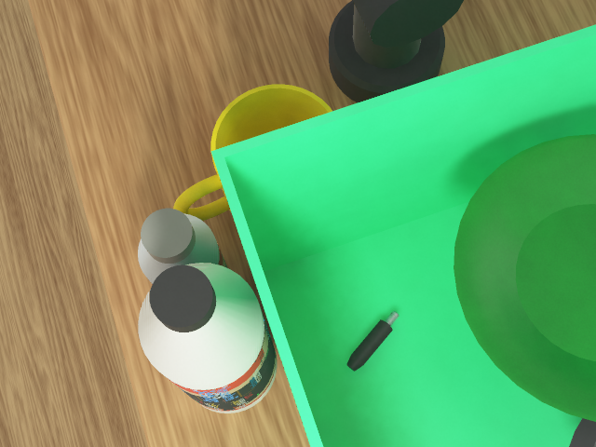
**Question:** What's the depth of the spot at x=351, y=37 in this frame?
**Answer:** 64.9 cm

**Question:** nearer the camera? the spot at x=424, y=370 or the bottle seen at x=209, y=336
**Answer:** the bottle seen at x=209, y=336

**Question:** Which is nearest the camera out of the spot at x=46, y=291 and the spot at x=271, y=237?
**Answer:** the spot at x=271, y=237

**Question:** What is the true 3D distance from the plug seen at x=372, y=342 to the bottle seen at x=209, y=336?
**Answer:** 18.7 cm

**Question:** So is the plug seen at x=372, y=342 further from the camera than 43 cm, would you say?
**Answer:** yes

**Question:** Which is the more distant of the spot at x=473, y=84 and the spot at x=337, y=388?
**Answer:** the spot at x=337, y=388

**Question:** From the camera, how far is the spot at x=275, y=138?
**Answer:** 42.6 cm

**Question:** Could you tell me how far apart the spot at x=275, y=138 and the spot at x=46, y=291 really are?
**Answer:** 96.4 cm

